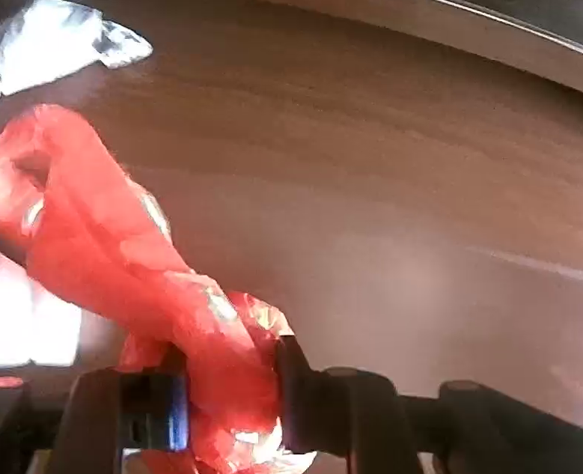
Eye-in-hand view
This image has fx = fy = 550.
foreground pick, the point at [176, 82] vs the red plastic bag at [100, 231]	red plastic bag at [100, 231]
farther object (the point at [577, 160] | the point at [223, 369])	point at [577, 160]
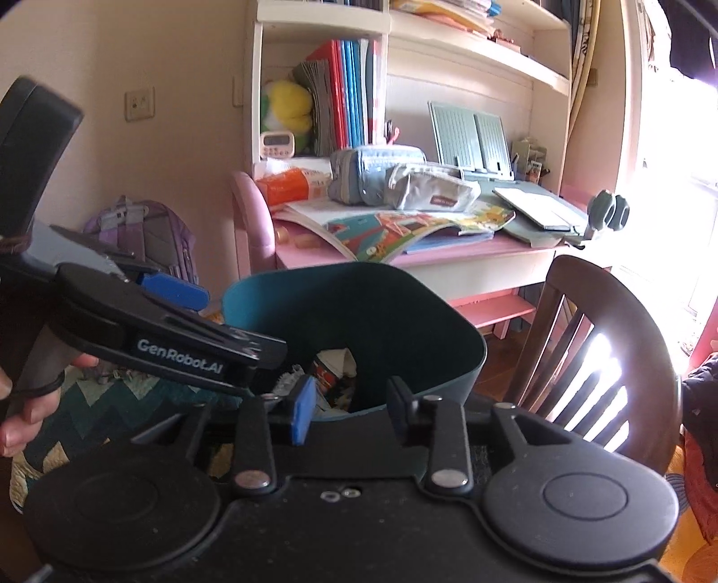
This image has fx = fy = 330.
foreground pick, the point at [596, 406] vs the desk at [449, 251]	point at [596, 406]
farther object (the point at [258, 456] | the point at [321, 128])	point at [321, 128]
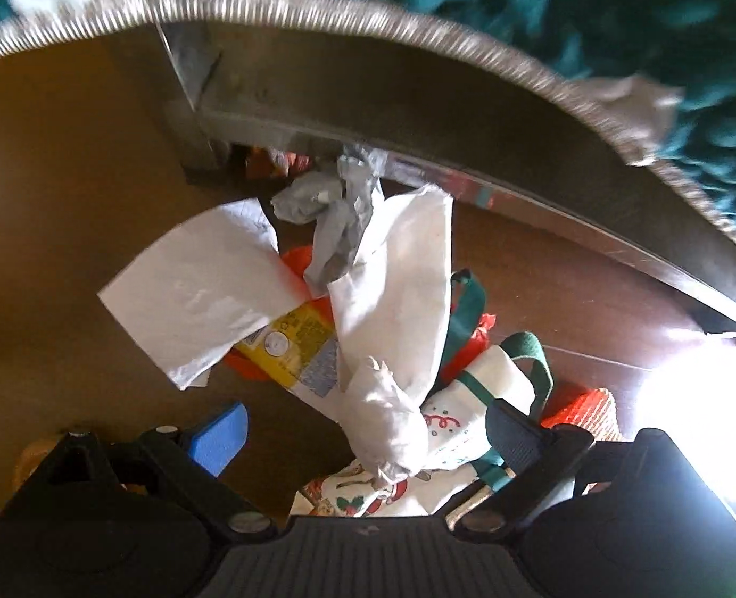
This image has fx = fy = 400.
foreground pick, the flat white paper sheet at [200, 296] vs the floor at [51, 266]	flat white paper sheet
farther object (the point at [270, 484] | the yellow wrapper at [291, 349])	point at [270, 484]
